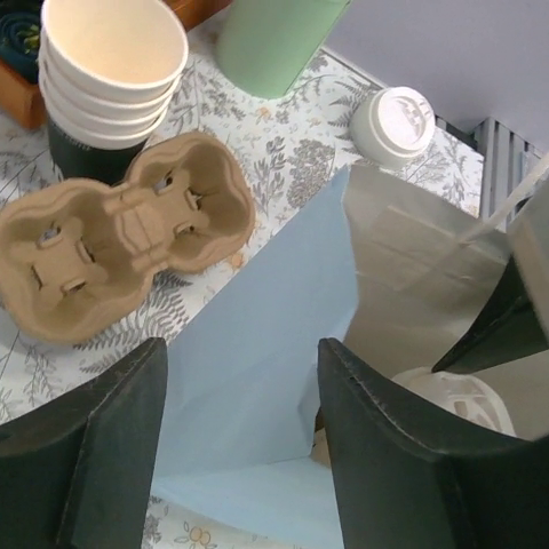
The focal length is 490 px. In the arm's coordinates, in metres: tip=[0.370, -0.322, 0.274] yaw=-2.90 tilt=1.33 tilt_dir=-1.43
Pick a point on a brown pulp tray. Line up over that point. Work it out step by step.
Brown pulp tray: at (82, 239)
Where the gripper would land: (114, 441)
Offset right in the image ~ -0.046 m
Offset up in the image ~ 0.146 m
Image right, in the arm's axes = (cos(yaw), sin(yaw)) = (cos(-2.90), sin(-2.90)) = (-0.971, -0.239)
Image up, in the arm's axes = (-sin(yaw), cos(yaw)) = (0.239, -0.971)
Move = offset right * image right + offset up * image up = -0.046 * (-0.971, -0.239) + 0.146 * (0.239, -0.971) = (0.080, -0.131) m
Goal = tip + move = (0.370, -0.322) + (0.080, -0.131) = (0.450, -0.453) m
Length of the move = sqrt(0.080**2 + (-0.131)**2) = 0.153 m
Already lined up (within 0.02 m)? 0.153 >= 0.02, so no
